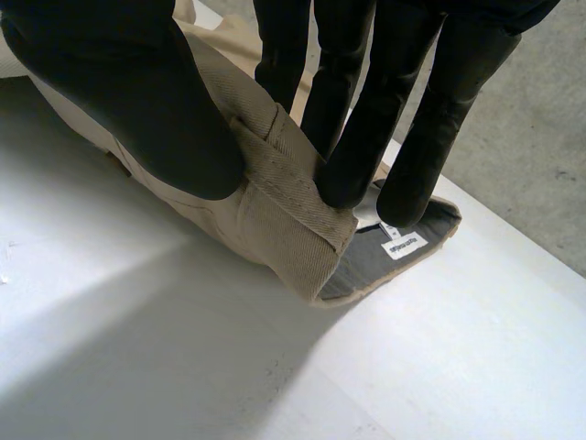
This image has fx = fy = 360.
* **the point at (262, 315) z distance from camera:** 18 cm
* **range to the point at (197, 274):** 18 cm
* **the point at (262, 315) distance from the point at (97, 377):** 8 cm
* **closest between the point at (460, 357) and the point at (18, 224):** the point at (18, 224)
* **distance from the point at (197, 274) to the point at (529, 137):** 59 cm
* **the point at (97, 377) z-depth:** 13 cm
